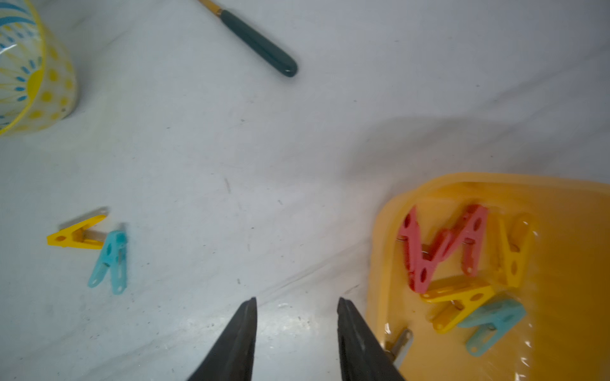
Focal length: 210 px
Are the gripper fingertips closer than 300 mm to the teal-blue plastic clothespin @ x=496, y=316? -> yep
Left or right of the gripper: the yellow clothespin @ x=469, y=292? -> It's right for the yellow clothespin @ x=469, y=292.
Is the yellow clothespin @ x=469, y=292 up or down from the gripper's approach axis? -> It's down.
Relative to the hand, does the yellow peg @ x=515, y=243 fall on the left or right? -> Right!
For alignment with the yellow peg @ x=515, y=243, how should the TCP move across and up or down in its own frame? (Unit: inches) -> The gripper should go 7.4 in to the right and 1.3 in down.
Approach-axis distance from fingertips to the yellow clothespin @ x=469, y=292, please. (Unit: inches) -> 2.5 in.
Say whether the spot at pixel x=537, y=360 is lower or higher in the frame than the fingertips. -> In the frame, the spot at pixel x=537, y=360 appears lower than the fingertips.
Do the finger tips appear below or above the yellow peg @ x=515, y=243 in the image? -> In the image, the finger tips are below the yellow peg @ x=515, y=243.
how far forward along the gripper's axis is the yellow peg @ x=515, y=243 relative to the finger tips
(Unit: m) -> 0.085 m in the pointing direction.
